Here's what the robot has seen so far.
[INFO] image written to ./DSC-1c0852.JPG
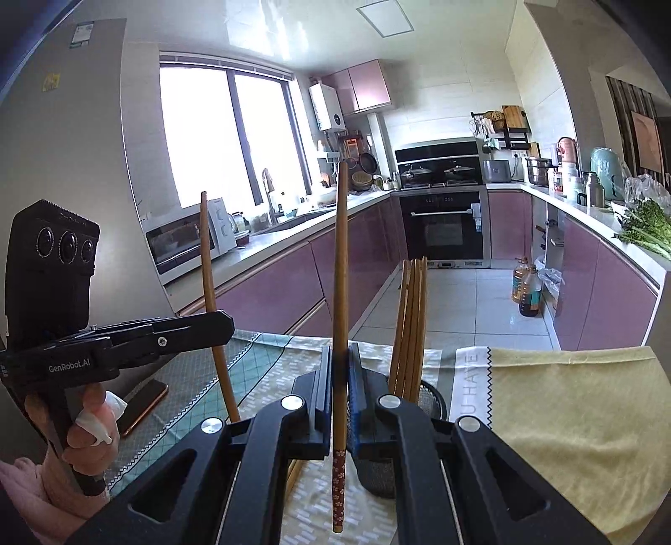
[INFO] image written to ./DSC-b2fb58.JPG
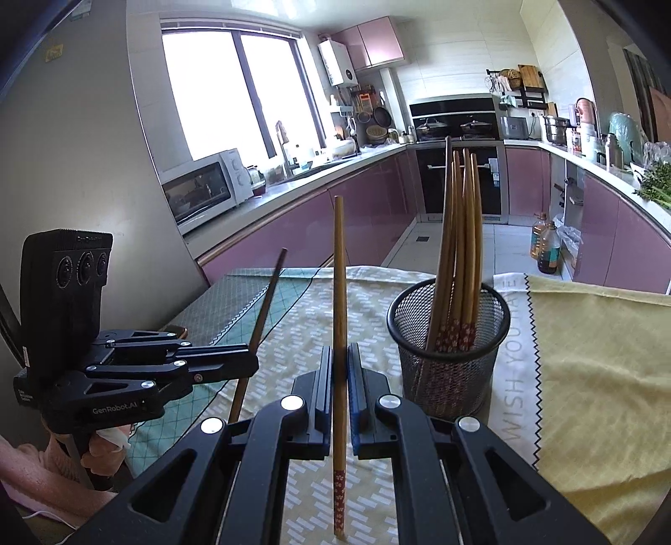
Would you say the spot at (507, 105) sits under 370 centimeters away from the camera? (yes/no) Yes.
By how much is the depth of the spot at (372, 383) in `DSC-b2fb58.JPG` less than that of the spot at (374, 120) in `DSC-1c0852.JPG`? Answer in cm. 222.5
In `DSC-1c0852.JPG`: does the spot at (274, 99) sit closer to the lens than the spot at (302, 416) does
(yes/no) No.
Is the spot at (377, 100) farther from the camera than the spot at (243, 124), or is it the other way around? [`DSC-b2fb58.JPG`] spot at (377, 100)
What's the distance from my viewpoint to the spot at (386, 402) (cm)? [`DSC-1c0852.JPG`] 7.7
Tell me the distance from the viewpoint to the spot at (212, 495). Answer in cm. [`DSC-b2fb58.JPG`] 4.5
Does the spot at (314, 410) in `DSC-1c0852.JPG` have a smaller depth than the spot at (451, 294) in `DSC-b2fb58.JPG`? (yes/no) Yes.
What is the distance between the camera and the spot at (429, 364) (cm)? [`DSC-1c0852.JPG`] 33.6
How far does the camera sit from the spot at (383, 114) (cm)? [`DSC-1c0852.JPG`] 230.5
